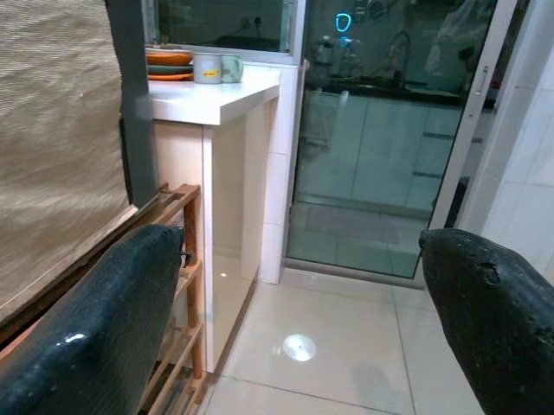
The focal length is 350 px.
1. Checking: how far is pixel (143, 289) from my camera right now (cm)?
The camera is 7 cm from pixel (143, 289).
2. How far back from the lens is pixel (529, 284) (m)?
Depth: 0.07 m.
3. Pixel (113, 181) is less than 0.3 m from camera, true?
nope
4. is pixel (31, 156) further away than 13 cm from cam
yep
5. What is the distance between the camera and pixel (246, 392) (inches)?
37 in.
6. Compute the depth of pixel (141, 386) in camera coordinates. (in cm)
About 7 cm from the camera.
